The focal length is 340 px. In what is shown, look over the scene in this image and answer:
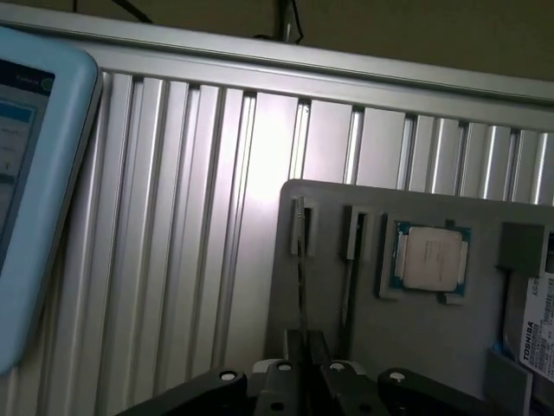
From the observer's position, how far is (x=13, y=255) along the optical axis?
0.674ft

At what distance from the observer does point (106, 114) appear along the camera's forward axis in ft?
0.786

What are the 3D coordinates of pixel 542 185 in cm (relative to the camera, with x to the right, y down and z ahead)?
(19.9, -2.0, 25.2)

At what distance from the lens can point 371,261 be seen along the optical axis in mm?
243

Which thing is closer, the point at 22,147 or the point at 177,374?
the point at 22,147

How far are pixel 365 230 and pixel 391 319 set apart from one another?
7.4 centimetres

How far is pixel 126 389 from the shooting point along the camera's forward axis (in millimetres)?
243

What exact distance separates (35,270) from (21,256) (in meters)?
0.012

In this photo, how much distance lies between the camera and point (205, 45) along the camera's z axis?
9.44 inches

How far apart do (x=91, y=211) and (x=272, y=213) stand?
12.8 centimetres

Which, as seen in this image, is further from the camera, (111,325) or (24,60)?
(111,325)

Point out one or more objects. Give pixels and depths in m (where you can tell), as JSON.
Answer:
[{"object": "white label", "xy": [538, 334], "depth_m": 0.210}, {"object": "ram", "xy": [299, 269]}, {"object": "processor chip", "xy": [430, 259], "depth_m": 0.231}, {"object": "grey parts holder", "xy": [432, 347], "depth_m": 0.246}, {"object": "pale blue tablet", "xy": [30, 174], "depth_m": 0.206}]

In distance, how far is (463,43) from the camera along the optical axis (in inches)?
44.39

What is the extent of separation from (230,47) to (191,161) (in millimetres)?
86

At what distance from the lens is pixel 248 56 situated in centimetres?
24.1

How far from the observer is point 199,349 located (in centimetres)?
24.5

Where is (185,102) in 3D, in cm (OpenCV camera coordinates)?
(-6.5, -7.8, 24.2)
